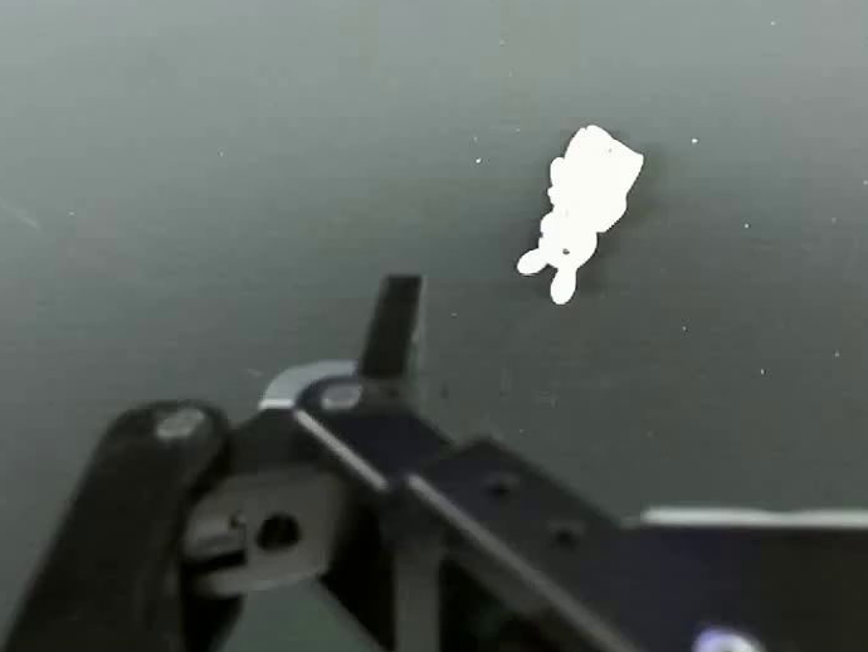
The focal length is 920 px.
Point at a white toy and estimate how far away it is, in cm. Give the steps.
Pixel: (596, 171)
Edge pixels: (533, 274), (616, 141)
Span in pixels = √((616 − 533)² + (274 − 141)²) = 157 px
Real span ≈ 9.3 cm
Depth = focal length × real span ÷ span in pixels = 920 × 9.3 ÷ 157 = 54.5 cm
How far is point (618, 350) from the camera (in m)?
0.558
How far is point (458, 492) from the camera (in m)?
0.091
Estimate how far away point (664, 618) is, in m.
0.072
